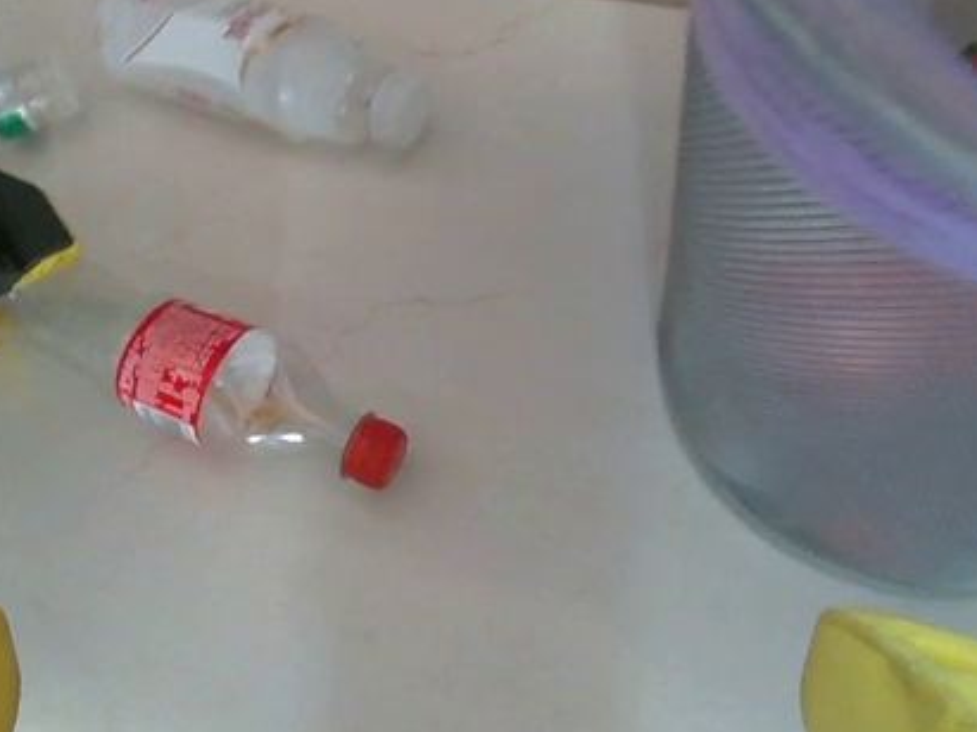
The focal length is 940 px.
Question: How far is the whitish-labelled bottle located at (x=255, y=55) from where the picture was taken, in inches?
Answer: The whitish-labelled bottle located at (x=255, y=55) sits about 19.5 inches away.

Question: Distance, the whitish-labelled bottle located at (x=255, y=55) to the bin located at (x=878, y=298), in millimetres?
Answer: Around 359 millimetres, point to point.

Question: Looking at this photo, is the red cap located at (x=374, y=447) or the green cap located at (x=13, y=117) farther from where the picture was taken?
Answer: The green cap.

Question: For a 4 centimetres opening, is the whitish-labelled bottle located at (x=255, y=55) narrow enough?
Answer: no

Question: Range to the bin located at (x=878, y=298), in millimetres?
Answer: The depth is 223 millimetres.

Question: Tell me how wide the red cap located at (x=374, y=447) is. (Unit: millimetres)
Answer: About 26 millimetres, judging by the image.

